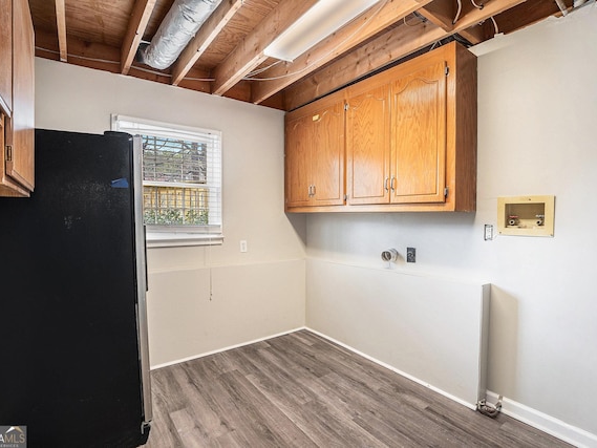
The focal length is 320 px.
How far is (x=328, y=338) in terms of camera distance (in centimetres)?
348

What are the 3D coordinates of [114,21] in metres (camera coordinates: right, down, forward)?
(-1.34, -1.47, 2.32)

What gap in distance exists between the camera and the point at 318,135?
10.6 feet

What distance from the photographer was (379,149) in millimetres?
2638

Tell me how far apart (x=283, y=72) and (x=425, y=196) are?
166 cm

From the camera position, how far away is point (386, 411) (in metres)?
2.21

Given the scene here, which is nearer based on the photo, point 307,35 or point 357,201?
point 307,35

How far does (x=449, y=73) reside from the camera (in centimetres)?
217

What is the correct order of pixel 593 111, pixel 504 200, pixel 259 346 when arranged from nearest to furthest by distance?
pixel 593 111, pixel 504 200, pixel 259 346

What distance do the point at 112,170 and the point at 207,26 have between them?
132 centimetres

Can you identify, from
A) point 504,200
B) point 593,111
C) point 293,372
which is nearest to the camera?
point 593,111

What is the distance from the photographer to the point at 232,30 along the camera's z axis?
8.09 feet

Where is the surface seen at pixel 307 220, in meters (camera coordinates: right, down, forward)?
(0.11, -0.04, 3.85)

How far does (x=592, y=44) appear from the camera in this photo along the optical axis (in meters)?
1.86

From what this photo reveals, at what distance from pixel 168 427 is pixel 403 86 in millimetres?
2895

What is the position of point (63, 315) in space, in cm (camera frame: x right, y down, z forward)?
(-99, 38, 134)

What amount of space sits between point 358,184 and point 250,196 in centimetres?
120

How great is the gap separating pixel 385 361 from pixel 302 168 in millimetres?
2042

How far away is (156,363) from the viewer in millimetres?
2835

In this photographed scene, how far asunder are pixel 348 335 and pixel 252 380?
3.56 feet

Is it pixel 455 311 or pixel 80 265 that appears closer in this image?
pixel 80 265

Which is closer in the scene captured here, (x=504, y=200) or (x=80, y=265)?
(x=80, y=265)

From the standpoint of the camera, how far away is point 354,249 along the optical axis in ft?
10.8
